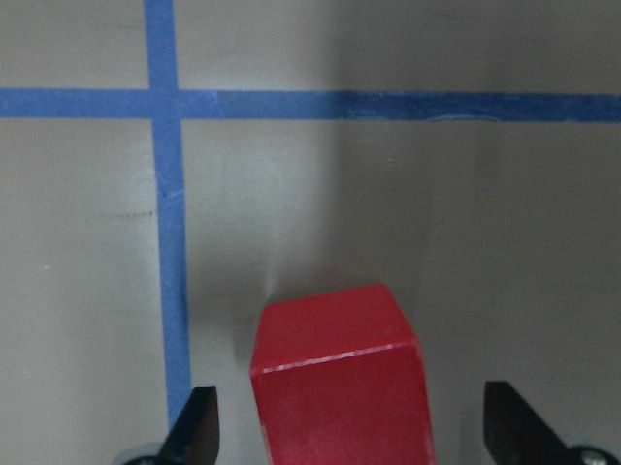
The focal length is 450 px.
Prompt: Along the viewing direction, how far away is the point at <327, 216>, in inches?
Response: 6.6

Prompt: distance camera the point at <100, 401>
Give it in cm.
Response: 18.0

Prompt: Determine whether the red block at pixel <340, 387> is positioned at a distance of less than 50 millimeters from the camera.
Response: no

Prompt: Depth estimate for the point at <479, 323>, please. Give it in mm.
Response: 180

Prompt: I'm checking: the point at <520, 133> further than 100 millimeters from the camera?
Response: yes

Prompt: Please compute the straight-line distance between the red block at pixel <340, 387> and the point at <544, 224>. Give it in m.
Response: 0.103

